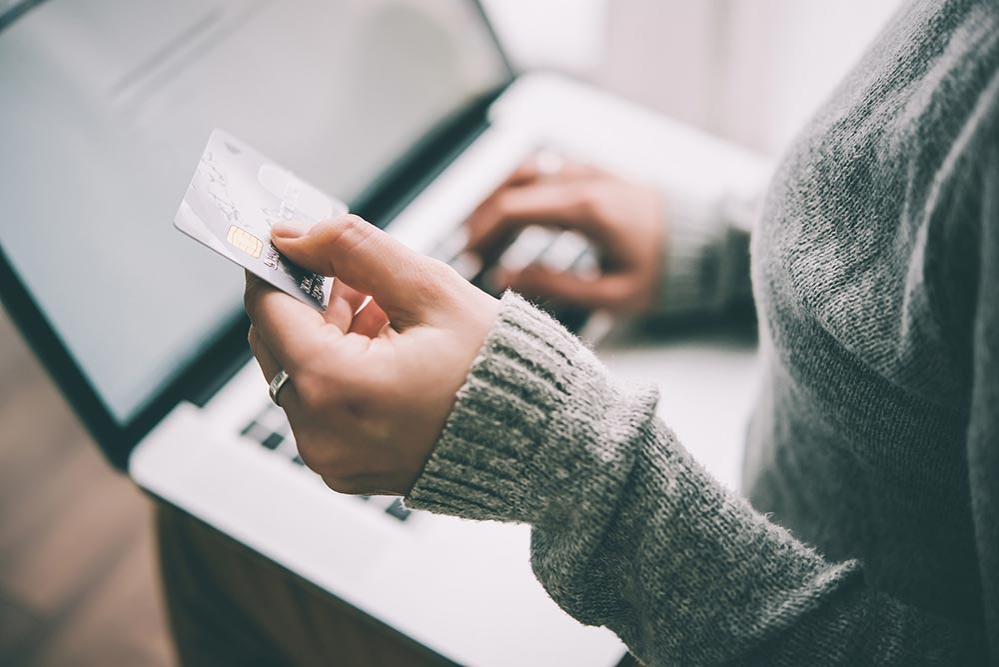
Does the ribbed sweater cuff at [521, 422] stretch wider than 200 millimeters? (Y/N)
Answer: N.
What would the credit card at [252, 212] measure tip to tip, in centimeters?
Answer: 9.7
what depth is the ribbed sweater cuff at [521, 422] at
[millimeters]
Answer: 561
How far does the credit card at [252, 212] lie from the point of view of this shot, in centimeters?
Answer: 59.1
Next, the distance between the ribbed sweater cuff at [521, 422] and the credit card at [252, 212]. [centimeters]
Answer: 17.2
